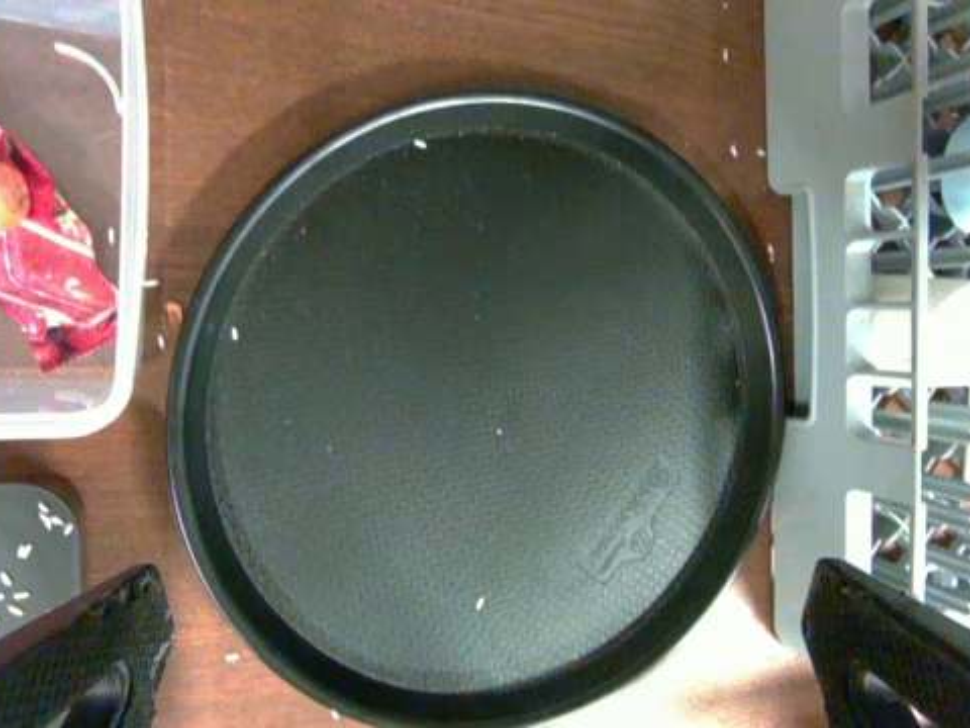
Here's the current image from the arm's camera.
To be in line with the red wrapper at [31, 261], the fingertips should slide 20.7 cm left.
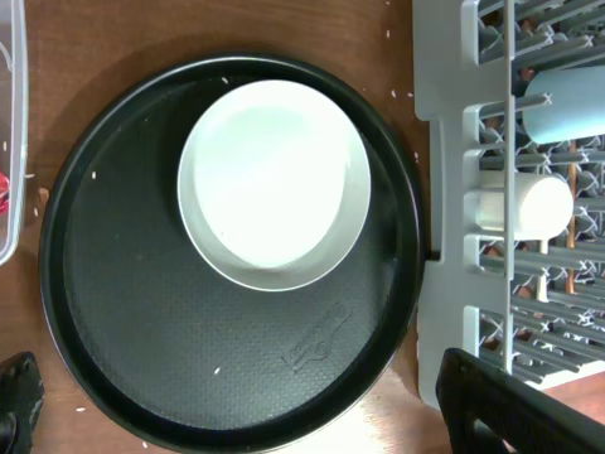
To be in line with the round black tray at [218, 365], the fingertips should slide 2.2 cm left.
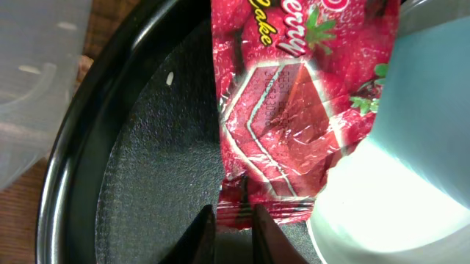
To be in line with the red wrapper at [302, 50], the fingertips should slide 2.3 cm right.
